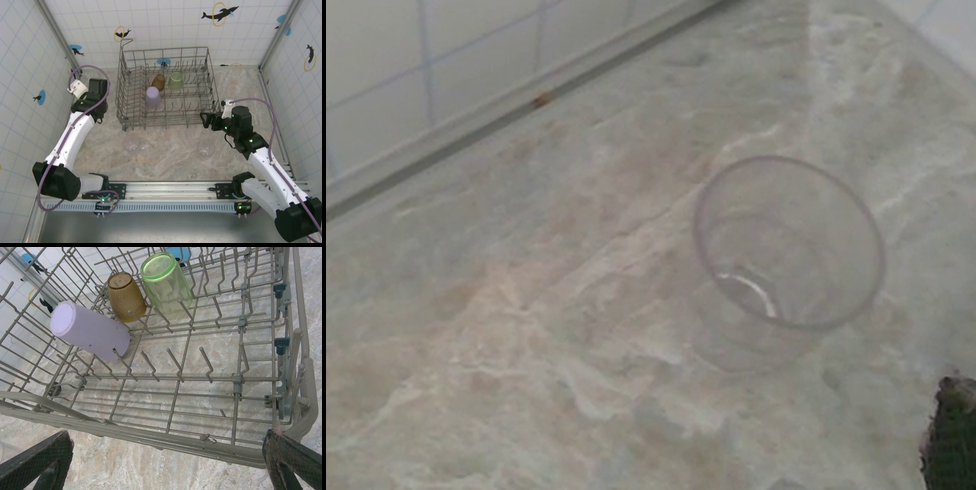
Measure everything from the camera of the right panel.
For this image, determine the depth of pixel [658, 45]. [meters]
About 0.483 m.
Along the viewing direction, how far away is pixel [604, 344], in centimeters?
About 37.5 cm.
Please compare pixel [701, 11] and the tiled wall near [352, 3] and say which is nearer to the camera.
The tiled wall near [352, 3].
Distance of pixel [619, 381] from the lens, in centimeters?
About 36.8 cm.
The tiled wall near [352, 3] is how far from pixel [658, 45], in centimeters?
About 21.5 cm.
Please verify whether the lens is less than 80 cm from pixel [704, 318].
Yes.
